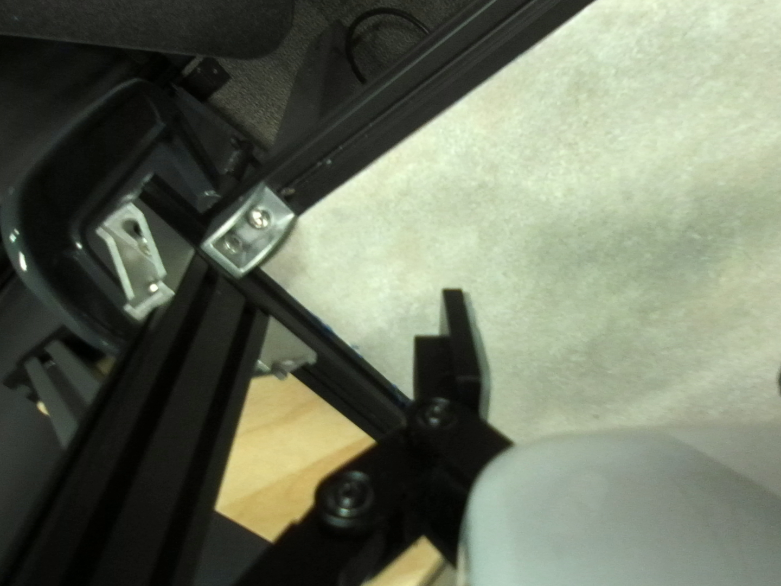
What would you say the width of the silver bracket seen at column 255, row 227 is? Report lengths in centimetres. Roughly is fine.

Roughly 2 centimetres

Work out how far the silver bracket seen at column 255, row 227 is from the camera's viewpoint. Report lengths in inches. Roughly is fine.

Roughly 9 inches

